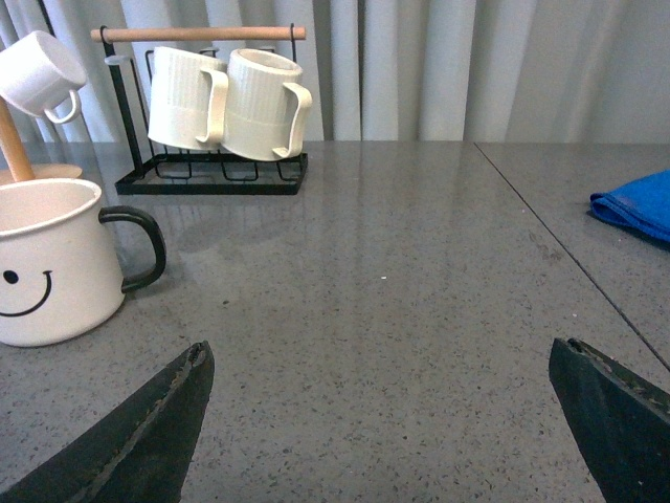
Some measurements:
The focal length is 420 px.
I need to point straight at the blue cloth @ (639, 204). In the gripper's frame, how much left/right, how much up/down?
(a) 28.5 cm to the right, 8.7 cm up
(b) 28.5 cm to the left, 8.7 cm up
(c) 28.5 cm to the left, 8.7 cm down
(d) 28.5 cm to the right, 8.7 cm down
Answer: (d)
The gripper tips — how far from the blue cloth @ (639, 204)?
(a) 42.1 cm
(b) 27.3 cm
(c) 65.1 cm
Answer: (a)
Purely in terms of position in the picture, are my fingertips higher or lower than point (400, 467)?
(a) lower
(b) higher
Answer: (b)
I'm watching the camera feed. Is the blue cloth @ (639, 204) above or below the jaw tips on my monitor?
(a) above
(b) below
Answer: (a)
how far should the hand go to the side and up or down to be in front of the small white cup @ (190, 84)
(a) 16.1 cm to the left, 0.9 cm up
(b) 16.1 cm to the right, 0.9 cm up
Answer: (a)
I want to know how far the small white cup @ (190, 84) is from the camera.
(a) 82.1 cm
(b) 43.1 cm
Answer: (b)
